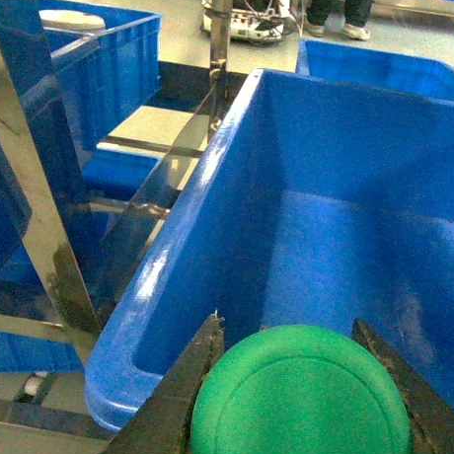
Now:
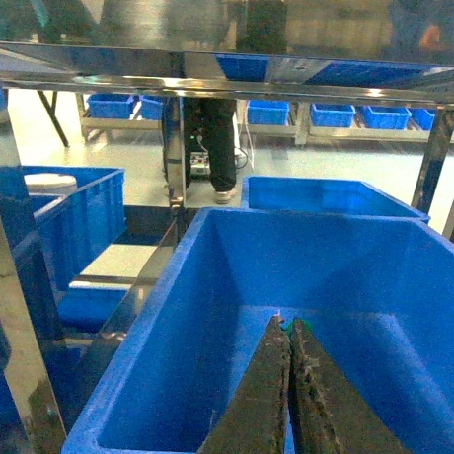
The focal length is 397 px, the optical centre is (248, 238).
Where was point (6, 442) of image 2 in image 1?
[32, 306]
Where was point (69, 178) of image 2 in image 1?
[97, 19]
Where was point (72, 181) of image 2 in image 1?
[100, 23]
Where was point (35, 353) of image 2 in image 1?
[54, 221]
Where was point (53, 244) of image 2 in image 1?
[79, 94]
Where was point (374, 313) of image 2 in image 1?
[433, 217]
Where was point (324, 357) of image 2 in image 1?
on the gripper
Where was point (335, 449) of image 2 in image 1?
on the gripper
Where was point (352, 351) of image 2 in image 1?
[405, 257]
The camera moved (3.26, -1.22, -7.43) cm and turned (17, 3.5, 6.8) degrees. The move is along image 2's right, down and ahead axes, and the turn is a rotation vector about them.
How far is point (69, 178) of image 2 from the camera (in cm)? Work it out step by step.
Same point in image 1: (97, 19)
Lens distortion: small
With the camera's turn undone = (97, 19) rotated by (-17, -3.5, -6.8) degrees = (69, 169)
Shift in y = 169 - 178 = -9 px, too small to triangulate
Depth ≈ 102.1 cm
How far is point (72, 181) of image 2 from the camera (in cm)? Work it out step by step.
Same point in image 1: (100, 23)
Lens distortion: small
With the camera's turn undone = (100, 23) rotated by (-17, -3.5, -6.8) degrees = (72, 172)
Shift in y = 172 - 181 = -9 px, too small to triangulate
Depth ≈ 100.4 cm
